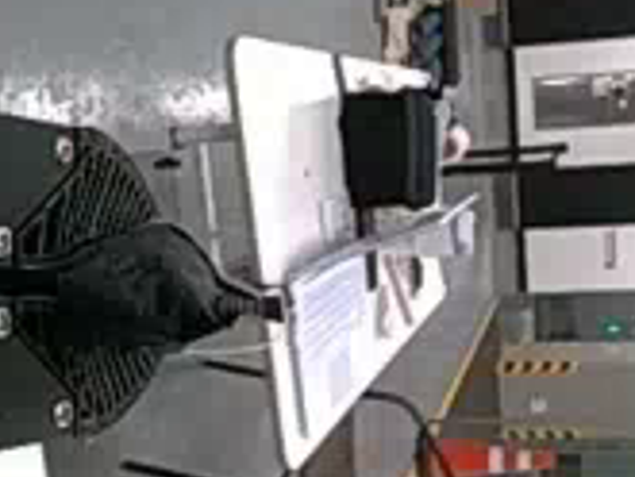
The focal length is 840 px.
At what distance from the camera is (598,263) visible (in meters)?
8.96

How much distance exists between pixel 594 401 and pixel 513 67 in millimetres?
3765

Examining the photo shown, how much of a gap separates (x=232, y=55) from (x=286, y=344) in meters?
0.39

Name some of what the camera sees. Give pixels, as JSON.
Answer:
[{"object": "held package", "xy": [148, 286]}]

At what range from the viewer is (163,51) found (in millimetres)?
2466

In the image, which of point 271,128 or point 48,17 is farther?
point 48,17

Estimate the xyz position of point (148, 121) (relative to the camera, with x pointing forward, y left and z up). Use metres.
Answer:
(2.350, 0.446, 0.314)

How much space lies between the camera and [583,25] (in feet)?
28.43

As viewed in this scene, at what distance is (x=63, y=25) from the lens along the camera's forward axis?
6.763ft

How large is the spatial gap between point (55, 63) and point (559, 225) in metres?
7.76

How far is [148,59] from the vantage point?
2.39 meters

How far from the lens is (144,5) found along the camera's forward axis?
2.40 metres

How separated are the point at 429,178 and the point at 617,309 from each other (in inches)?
320.23

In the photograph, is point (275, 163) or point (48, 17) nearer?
point (275, 163)

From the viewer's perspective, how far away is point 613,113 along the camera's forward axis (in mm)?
8709

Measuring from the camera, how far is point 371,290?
1.56 meters

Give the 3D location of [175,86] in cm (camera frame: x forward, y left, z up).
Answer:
(250.2, 39.8, 43.5)
